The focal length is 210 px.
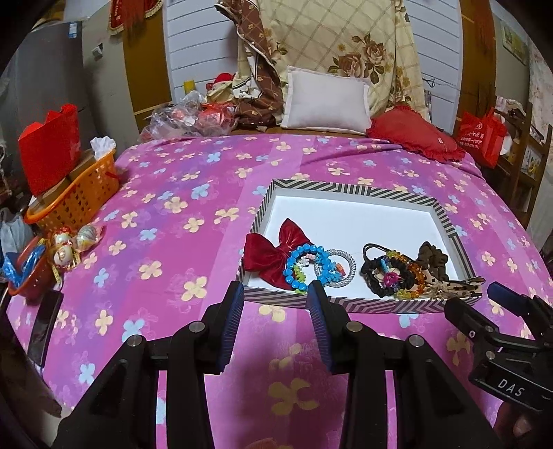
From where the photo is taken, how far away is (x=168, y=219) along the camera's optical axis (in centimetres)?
36.2

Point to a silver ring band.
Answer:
[347,271]

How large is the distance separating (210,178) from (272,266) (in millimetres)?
305

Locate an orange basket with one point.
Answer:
(78, 199)

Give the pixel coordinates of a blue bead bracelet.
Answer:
(308, 268)

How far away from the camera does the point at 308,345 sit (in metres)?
0.20

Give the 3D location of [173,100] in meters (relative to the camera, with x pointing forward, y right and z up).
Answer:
(0.992, -0.622, 0.793)

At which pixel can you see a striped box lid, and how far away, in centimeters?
(349, 188), 35.7 centimeters

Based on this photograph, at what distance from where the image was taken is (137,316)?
22.0 centimetres

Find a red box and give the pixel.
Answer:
[48,149]

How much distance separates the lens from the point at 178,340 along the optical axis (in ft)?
0.22

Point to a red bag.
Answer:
(482, 138)

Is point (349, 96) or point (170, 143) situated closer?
point (170, 143)

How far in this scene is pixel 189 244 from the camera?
1.036 ft

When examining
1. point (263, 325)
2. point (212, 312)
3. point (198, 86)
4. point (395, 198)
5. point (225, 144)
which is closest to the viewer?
point (212, 312)

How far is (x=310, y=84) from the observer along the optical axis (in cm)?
80.7

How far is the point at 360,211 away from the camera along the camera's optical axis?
1.159 ft

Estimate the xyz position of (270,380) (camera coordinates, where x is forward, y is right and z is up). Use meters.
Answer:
(0.173, -0.006, -0.147)

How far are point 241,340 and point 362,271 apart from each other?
0.17 meters

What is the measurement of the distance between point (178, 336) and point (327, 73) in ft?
3.79

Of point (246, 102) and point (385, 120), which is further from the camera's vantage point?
point (246, 102)

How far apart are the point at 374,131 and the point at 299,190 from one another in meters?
0.61

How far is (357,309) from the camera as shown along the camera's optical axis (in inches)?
8.40
